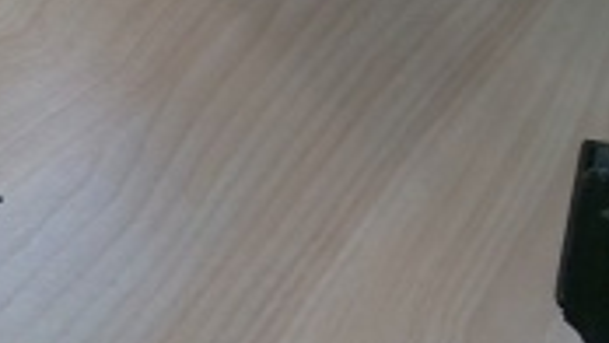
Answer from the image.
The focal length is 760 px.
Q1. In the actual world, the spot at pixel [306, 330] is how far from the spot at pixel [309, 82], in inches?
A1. Approximately 3.4in

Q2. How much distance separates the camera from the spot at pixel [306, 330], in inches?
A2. Approximately 8.8in

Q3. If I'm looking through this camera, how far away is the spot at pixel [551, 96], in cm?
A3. Approximately 29.5cm

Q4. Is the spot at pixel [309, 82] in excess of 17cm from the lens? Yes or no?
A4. Yes

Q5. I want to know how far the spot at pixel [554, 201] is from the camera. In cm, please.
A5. Approximately 27.3cm

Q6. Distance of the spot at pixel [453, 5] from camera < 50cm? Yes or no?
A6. Yes

